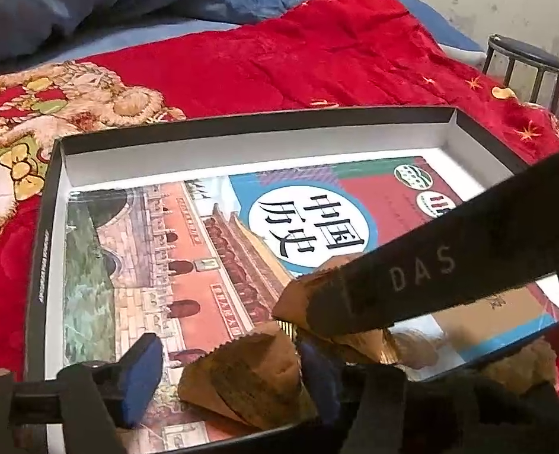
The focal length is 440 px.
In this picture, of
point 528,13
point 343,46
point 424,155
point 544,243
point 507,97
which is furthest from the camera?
point 528,13

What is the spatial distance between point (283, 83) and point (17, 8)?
1.116ft

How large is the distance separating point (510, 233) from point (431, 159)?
0.923 feet

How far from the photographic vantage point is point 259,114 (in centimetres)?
29.8

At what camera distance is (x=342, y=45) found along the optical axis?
0.580m

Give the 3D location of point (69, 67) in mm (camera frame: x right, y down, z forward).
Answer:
(-239, -188, 447)

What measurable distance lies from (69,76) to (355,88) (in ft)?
1.027

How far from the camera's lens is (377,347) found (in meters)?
0.187

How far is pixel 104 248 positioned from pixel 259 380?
0.428ft

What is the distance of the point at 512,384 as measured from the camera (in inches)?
5.74

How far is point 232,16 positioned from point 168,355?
2.146ft

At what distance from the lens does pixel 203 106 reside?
39.3 cm

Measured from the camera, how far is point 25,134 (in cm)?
32.3

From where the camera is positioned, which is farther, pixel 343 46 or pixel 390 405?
pixel 343 46

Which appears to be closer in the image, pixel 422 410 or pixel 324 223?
pixel 422 410

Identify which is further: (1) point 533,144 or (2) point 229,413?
(1) point 533,144

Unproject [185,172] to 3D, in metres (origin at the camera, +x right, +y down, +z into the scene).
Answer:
(-0.063, -0.037, 0.291)

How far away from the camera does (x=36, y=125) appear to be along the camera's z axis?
1.110 ft

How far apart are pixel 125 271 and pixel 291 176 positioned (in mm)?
130

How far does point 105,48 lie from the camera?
547 millimetres

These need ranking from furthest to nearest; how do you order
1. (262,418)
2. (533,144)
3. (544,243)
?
(533,144) > (262,418) > (544,243)

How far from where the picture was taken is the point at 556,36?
1.562 m

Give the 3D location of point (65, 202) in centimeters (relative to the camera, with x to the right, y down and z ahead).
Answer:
(-13.0, -1.6, 24.7)
